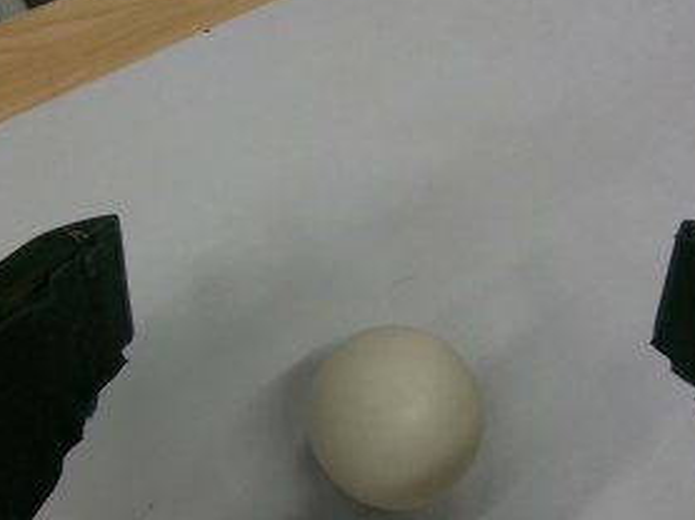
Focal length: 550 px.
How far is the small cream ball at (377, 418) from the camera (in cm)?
11.6
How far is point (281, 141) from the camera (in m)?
0.197
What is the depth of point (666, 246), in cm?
17.2
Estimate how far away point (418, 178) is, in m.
0.187
